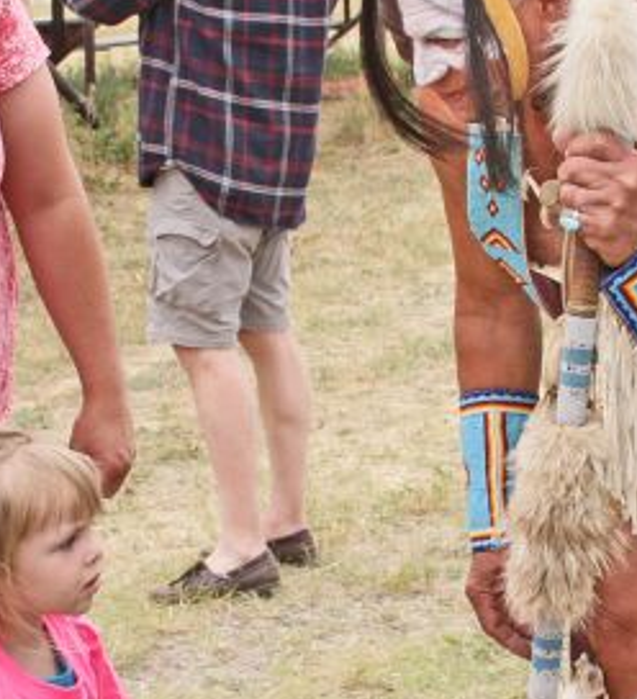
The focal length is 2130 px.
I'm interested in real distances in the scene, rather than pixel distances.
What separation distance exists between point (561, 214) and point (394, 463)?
14.4 feet

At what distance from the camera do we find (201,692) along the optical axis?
16.2ft

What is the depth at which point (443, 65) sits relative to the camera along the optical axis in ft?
9.23

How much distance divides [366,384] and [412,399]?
315 mm

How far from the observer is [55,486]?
8.39 feet

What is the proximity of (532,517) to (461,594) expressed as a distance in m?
2.85

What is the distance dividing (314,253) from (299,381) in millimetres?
4907

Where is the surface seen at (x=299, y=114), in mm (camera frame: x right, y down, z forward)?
(-52, -618, 5691)

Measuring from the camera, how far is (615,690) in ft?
10.3

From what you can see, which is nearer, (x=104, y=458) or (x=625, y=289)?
(x=625, y=289)

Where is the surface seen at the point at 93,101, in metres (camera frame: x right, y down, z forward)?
(-1.35, -1.48, 12.84)

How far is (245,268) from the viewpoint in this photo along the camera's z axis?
5.60m

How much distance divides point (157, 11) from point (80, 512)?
3.29m

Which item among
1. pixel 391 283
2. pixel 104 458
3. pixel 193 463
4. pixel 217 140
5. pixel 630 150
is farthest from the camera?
pixel 391 283

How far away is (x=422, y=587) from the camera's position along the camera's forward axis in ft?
18.7

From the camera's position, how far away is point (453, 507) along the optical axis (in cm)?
642

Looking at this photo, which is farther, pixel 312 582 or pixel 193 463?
pixel 193 463

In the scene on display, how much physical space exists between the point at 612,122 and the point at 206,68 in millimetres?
3197

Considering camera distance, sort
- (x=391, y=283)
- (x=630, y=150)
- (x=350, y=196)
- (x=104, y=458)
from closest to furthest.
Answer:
(x=630, y=150)
(x=104, y=458)
(x=391, y=283)
(x=350, y=196)

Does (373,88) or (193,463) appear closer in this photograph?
(373,88)

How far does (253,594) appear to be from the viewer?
18.5ft

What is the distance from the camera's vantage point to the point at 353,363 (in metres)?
8.42

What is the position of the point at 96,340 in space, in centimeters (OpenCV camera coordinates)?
(-34, -1, 329)
